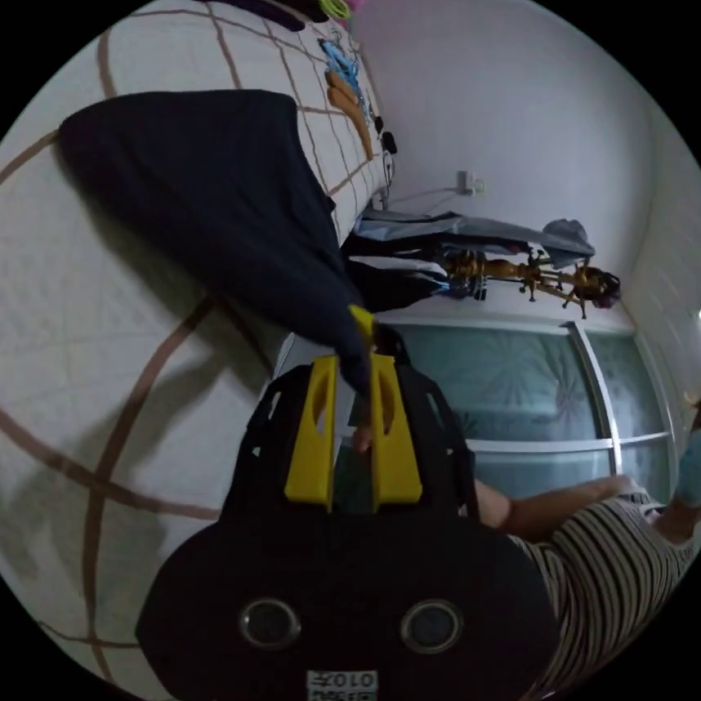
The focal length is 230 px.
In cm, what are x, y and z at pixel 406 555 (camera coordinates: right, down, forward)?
(1.3, 4.8, 4.0)

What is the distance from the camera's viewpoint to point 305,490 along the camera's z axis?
0.200 feet

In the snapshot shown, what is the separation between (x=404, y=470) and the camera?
0.067 metres

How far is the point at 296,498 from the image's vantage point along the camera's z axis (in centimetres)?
5.9

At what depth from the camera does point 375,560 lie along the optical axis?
0.128 ft

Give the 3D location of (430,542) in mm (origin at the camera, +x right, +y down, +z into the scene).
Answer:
(20, 46, 42)

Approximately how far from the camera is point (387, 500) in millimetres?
59

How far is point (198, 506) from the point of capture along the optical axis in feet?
0.544

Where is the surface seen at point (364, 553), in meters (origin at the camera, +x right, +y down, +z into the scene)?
(0.004, 0.047, 0.041)

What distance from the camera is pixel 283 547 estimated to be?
0.135ft

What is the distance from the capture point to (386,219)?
80.1 cm

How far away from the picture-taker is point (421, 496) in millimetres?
59
